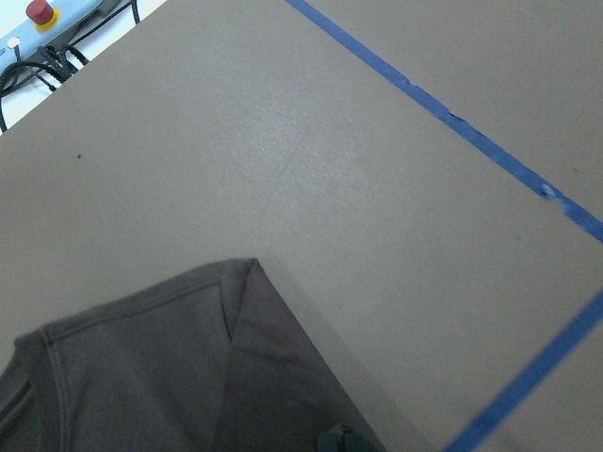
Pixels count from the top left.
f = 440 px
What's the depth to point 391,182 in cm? 28.3 centimetres
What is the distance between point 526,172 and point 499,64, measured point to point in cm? 8.4 centimetres
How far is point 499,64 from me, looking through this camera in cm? 29.7 centimetres
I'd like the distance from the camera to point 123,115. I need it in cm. 35.3 centimetres
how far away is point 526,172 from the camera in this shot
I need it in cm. 26.6 centimetres
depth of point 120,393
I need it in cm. 26.7 centimetres
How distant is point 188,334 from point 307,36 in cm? 24.1 centimetres
